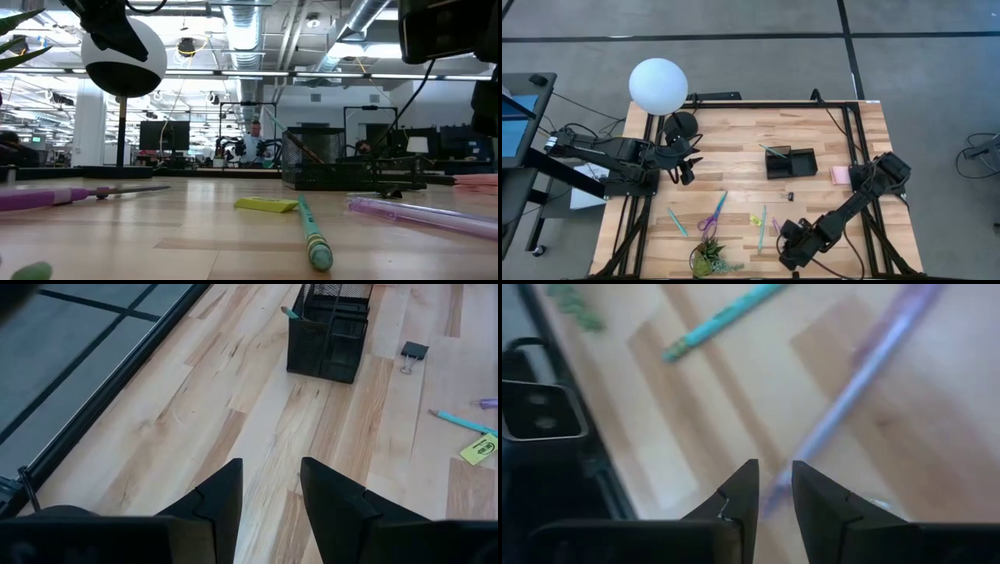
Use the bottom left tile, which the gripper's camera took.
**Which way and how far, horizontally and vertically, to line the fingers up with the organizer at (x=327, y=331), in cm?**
Depth aside, aligning with the organizer at (x=327, y=331) needs a move of 8.8 centimeters right and 6.1 centimeters up.

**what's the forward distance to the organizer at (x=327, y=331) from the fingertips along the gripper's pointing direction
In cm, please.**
The fingertips would come level with the organizer at (x=327, y=331) after a forward move of 25.2 centimeters.

